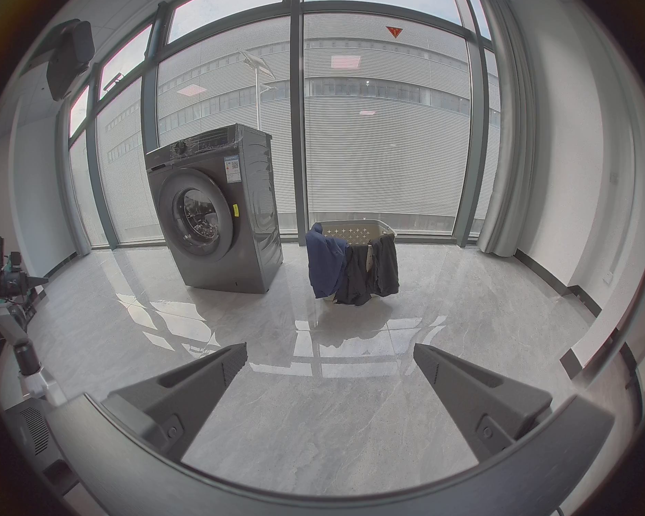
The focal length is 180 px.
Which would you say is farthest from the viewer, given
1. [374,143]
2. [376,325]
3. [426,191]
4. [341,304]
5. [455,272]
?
[426,191]

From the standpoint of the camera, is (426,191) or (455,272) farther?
(426,191)

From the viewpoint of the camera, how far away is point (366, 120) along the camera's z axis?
44.31 inches

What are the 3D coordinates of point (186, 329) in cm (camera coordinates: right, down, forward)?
(-66.5, 35.3, 71.3)

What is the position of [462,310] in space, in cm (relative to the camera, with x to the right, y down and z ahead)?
(73.7, 27.9, 77.3)

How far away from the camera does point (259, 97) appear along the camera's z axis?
1.034m

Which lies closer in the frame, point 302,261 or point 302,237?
point 302,261

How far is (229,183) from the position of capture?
657 mm

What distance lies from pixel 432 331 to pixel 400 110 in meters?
1.519

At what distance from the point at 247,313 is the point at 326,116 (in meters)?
1.430

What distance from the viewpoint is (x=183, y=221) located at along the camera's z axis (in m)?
0.801

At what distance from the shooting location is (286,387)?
525 mm

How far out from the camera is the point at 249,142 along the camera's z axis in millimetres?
659

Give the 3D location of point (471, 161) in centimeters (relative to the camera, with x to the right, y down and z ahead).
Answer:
(127.5, -82.4, 112.8)

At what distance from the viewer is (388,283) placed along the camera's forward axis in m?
0.800

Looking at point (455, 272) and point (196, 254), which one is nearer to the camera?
point (196, 254)

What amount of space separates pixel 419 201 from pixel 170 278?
6.961 feet

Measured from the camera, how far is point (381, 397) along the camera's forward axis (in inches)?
18.94

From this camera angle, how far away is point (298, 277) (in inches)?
43.24

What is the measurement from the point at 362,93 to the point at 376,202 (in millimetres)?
889

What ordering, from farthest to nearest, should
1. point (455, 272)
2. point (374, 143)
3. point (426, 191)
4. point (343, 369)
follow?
point (426, 191), point (374, 143), point (455, 272), point (343, 369)

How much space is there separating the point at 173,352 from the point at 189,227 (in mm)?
638

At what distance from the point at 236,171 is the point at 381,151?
1120mm
